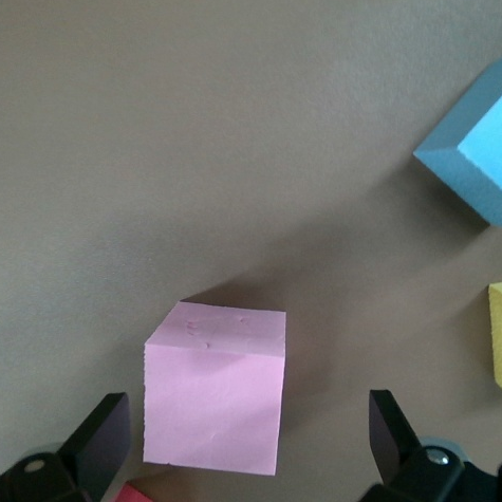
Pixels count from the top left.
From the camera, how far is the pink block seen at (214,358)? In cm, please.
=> about 17.5 centimeters
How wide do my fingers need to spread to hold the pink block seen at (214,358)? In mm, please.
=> about 60 millimeters
